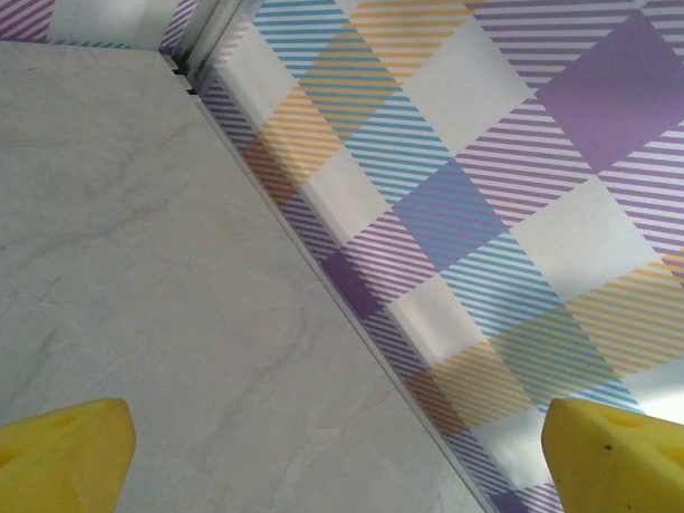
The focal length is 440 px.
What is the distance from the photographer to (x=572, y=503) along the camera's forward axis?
84mm

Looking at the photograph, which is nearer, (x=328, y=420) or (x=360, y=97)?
(x=328, y=420)

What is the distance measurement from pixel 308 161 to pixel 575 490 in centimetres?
46.7

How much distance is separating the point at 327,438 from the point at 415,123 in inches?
12.09

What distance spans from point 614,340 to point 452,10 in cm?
33.7

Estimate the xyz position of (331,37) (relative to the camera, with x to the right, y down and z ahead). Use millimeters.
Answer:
(-11, -228, 453)

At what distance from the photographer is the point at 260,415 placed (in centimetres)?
33.5

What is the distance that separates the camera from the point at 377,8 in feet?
1.382

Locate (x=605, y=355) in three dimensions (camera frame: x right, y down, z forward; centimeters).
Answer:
(25.0, 9.4, 41.6)

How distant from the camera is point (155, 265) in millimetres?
341

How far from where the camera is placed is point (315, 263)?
1.585ft

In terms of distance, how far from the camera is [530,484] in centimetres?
50.0

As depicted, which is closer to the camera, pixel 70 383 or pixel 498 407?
pixel 70 383

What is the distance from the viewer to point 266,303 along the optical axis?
0.395 meters

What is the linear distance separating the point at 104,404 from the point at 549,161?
39.9cm

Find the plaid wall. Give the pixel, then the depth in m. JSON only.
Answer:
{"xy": [485, 156], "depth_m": 0.415}

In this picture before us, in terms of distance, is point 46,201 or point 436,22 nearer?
point 46,201

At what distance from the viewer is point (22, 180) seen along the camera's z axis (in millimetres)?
305
